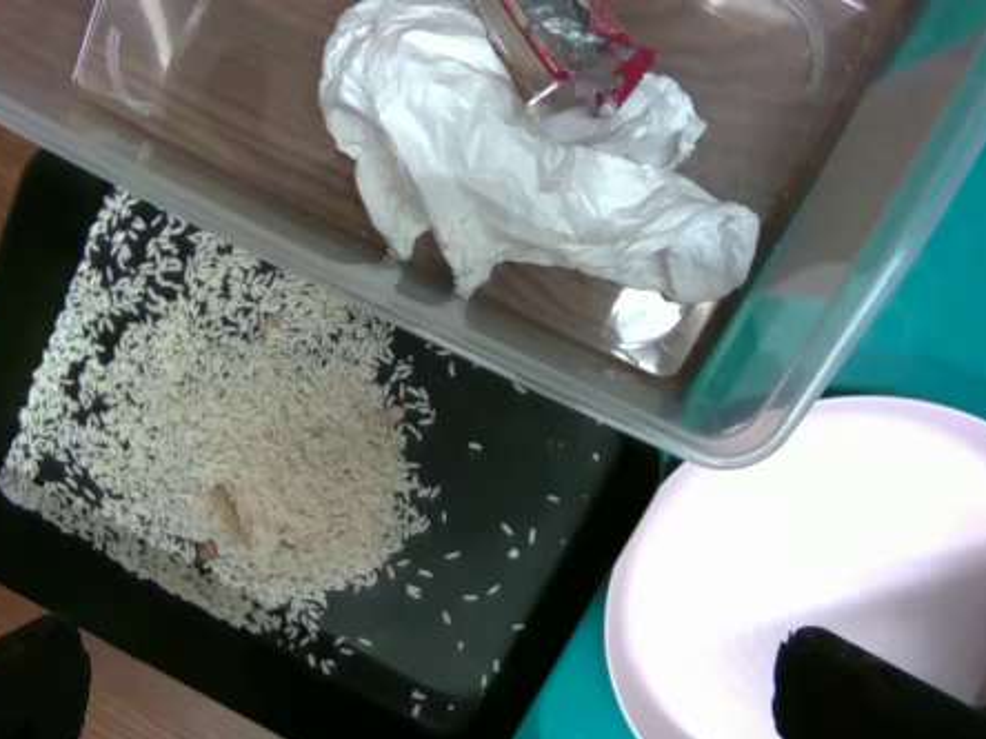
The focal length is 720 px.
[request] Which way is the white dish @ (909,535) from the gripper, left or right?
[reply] right
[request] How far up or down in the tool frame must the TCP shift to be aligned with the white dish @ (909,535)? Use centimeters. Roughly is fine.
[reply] down by 10
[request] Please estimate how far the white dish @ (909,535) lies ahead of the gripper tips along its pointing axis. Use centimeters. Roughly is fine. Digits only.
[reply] 17
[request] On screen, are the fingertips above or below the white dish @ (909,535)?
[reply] below
